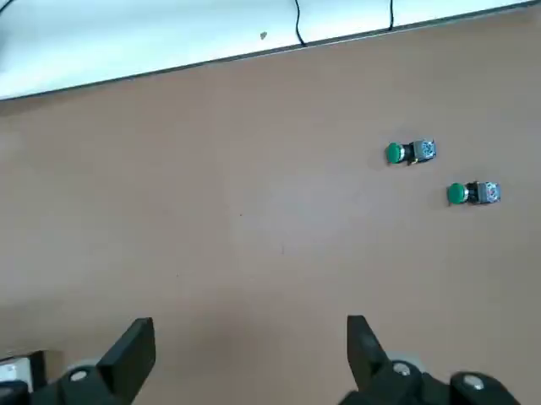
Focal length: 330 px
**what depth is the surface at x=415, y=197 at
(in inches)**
Approx. 23.5 inches

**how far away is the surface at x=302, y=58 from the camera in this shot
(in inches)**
Approx. 24.9 inches

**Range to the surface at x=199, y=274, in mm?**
Approx. 578 millimetres

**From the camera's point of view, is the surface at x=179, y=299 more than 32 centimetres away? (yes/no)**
Yes

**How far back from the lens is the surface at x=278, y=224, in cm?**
Approx. 59.1 centimetres

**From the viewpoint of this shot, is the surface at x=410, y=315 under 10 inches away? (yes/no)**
No

